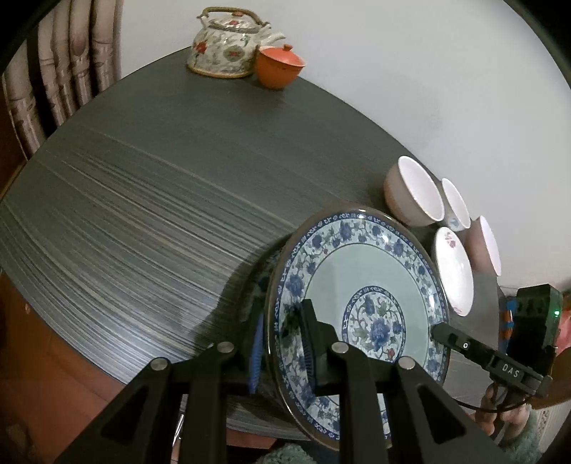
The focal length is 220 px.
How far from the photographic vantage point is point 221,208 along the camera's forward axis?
20.6cm

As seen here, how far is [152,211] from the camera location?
176mm

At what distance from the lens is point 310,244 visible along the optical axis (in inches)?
5.46

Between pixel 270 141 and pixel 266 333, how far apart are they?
0.25 m

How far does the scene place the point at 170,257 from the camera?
17.0 cm

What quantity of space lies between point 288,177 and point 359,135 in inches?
9.00

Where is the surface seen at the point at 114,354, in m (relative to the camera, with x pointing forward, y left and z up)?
(0.118, 0.136, -0.088)

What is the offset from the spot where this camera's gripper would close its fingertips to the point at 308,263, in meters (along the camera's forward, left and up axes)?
(0.006, -0.015, 0.022)

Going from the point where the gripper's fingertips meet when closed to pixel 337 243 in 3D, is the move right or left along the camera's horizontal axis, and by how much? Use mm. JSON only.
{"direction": "right", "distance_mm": 38}

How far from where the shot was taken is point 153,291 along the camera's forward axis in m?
0.15

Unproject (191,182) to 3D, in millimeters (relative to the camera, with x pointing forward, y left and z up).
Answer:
(203, 95, 63)

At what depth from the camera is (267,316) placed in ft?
0.33

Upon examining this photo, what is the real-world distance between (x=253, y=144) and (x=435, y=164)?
19.48 inches

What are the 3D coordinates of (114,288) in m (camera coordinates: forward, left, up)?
(0.139, 0.141, -0.037)

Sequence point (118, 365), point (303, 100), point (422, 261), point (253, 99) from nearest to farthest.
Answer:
point (118, 365)
point (422, 261)
point (253, 99)
point (303, 100)

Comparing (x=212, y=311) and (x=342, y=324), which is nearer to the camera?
(x=342, y=324)

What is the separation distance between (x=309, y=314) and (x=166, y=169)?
201mm

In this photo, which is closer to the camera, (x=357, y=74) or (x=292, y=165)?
(x=292, y=165)

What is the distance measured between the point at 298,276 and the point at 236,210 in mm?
113

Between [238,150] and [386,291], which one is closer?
[386,291]

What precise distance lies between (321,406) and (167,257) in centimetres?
16.3

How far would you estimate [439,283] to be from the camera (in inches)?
7.07

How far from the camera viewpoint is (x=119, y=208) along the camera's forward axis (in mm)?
162

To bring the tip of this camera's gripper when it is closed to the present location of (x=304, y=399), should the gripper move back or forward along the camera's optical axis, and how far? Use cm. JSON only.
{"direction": "back", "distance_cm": 3.1}

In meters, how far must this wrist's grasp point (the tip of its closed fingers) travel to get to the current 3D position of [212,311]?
0.07

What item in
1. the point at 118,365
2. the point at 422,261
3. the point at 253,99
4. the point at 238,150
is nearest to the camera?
the point at 118,365

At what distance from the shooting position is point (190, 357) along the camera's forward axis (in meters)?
0.14
